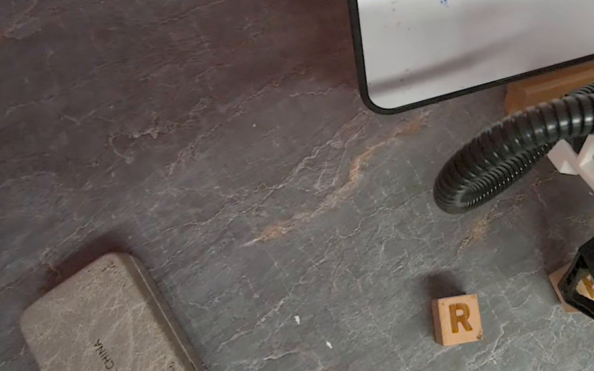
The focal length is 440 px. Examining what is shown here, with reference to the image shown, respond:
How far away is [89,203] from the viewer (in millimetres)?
388

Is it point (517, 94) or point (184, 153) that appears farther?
point (184, 153)

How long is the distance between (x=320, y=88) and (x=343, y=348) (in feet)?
0.650

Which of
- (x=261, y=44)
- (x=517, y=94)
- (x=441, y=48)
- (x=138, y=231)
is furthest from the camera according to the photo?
(x=261, y=44)

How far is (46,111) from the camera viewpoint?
0.410 metres

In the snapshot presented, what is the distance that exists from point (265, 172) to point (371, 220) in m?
0.092

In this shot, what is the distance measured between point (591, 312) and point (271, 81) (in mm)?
303

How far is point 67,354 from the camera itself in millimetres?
329

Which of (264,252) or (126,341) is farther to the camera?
(264,252)

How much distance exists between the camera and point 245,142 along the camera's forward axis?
15.11 inches

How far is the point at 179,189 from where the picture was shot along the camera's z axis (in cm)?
38.1

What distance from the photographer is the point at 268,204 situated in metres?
0.369

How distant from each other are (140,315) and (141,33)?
0.222 m

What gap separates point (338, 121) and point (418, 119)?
0.069 m

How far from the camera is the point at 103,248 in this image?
0.378 m

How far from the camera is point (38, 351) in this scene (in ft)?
1.088

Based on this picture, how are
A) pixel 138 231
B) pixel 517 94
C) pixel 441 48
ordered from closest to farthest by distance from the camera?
pixel 441 48
pixel 517 94
pixel 138 231

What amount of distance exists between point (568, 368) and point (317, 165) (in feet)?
0.813

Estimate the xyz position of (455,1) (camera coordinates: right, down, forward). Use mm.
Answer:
(100, -111, 259)

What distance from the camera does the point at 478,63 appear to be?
29.7 centimetres

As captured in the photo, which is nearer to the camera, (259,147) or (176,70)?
(259,147)

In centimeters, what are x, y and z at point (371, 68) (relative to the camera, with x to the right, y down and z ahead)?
(5.0, -7.4, 28.8)

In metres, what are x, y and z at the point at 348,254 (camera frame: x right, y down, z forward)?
(0.043, 0.050, 0.352)
